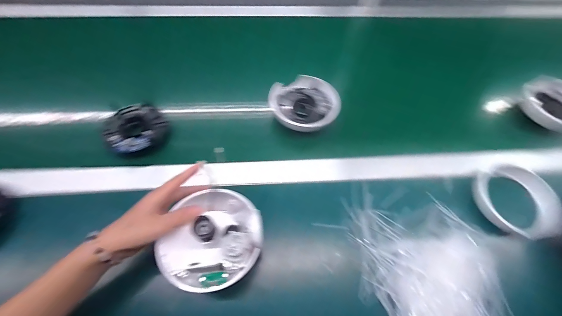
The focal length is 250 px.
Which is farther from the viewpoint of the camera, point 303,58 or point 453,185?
point 303,58

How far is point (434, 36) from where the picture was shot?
25.52 inches

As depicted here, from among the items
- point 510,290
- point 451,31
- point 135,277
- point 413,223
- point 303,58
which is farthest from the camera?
point 303,58

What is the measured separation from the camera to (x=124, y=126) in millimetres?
450

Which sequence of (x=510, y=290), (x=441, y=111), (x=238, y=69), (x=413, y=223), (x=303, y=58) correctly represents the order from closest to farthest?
(x=413, y=223) < (x=510, y=290) < (x=441, y=111) < (x=238, y=69) < (x=303, y=58)

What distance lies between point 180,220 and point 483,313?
42.2 cm

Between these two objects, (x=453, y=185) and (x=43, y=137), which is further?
(x=43, y=137)

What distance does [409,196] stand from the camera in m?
0.416

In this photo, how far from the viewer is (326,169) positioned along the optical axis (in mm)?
450

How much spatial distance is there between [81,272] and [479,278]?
1.646ft

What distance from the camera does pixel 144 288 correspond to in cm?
34.9

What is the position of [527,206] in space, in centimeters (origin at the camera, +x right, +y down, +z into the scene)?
(40.2, 7.8, 41.2)

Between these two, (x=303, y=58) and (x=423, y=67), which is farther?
(x=303, y=58)

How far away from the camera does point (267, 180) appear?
0.421 m

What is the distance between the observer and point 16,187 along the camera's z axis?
1.258 ft

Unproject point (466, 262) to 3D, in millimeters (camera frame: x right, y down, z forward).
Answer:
(266, 149, 362)

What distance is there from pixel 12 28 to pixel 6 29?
0.069 feet

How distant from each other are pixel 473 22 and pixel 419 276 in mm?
615

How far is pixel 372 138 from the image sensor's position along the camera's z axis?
0.777 meters

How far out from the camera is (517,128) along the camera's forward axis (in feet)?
2.024

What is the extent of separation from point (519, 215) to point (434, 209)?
14.4cm

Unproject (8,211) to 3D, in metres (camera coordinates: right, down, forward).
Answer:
(-0.382, 0.075, 0.354)

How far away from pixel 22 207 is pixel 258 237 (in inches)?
13.80
